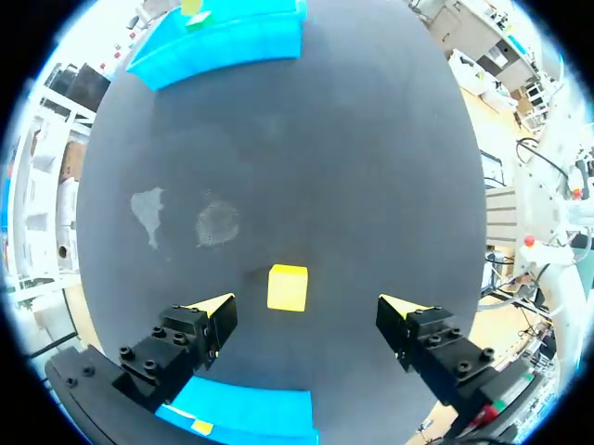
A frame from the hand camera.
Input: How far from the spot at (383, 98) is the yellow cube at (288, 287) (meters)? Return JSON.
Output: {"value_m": 0.224}
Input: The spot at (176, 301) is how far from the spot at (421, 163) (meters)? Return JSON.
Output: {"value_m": 0.311}
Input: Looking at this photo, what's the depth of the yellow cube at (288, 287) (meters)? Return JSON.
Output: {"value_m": 0.144}
